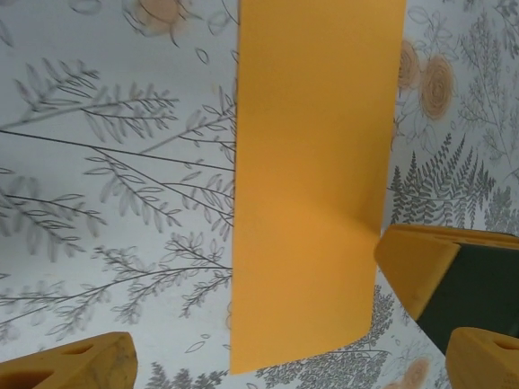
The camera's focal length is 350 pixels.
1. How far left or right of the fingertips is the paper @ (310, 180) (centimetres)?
1.1 cm right
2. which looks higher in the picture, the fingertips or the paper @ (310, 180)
The paper @ (310, 180)
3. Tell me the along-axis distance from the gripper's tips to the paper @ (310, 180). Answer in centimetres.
Roughly 10.3 cm
